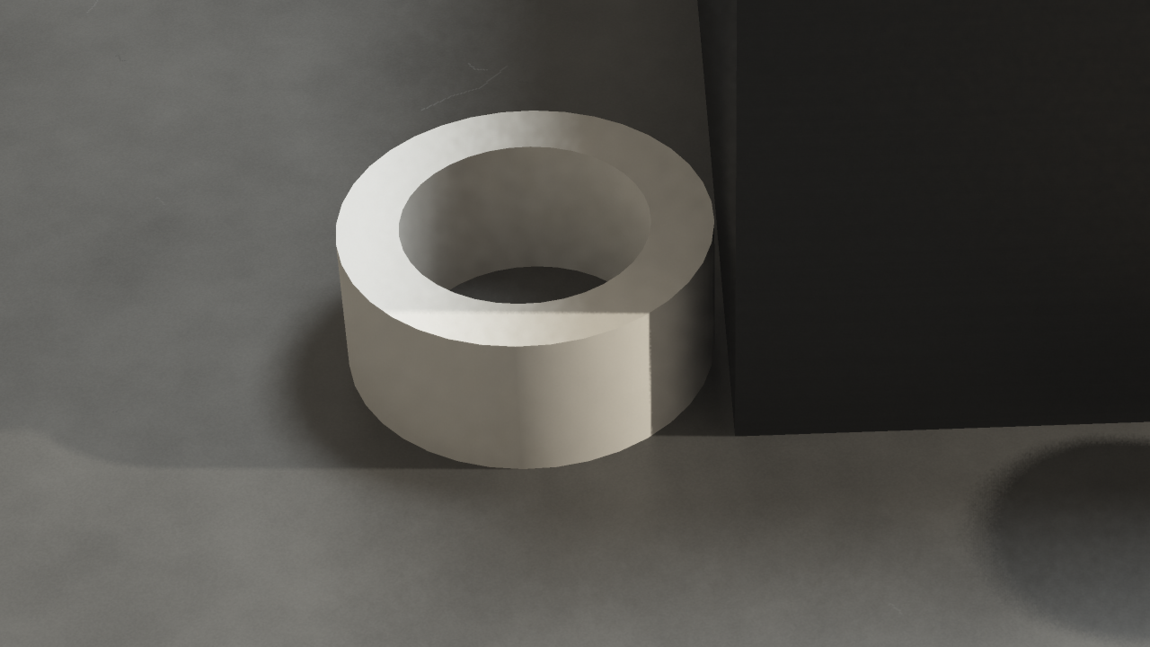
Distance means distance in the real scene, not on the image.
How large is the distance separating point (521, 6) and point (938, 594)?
0.322m

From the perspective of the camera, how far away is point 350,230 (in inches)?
34.23

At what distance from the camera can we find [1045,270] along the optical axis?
0.826m

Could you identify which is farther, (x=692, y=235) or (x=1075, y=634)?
(x=692, y=235)

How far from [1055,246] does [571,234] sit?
16.9 cm

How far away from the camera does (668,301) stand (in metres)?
0.840

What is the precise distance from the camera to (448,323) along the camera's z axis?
0.835m

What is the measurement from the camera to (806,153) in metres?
0.797

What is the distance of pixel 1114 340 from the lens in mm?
843

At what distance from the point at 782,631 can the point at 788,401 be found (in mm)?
82

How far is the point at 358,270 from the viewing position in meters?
0.855

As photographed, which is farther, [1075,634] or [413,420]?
[413,420]

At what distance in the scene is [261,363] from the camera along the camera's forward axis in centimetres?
89.8

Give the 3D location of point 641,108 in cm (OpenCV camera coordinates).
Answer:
(2.3, -7.4, 99.3)

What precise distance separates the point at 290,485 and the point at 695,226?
5.63 inches

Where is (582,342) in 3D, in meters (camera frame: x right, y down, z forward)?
(0.002, 0.006, 0.829)

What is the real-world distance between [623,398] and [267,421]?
0.366 ft

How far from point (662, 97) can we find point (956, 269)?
0.656 feet

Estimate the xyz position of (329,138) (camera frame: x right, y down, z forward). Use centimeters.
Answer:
(-8.4, -6.3, 98.6)

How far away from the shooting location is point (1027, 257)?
0.822 m
